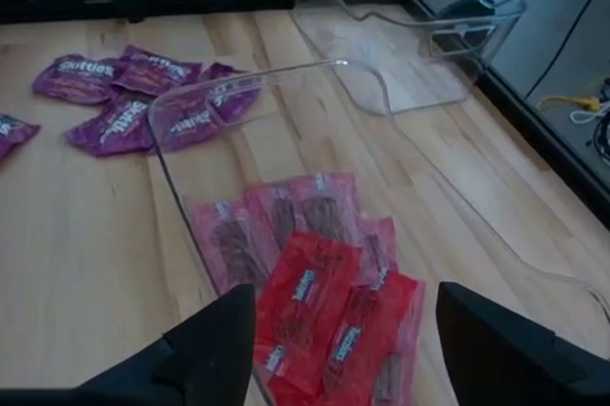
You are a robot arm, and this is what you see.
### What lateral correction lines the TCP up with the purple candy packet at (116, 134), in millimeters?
left by 175 mm

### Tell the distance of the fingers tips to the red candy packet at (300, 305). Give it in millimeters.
about 176 mm

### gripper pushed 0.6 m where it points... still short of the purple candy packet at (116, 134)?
no

